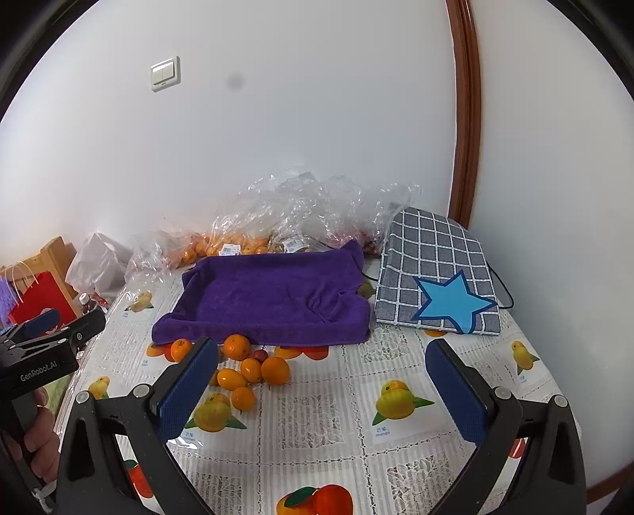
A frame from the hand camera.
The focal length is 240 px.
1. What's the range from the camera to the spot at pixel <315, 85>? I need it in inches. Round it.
19 inches.
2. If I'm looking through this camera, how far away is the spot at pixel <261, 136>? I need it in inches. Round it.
21 inches.
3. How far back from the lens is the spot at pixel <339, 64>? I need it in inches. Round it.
17 inches.
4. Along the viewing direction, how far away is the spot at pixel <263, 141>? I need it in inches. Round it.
21 inches.
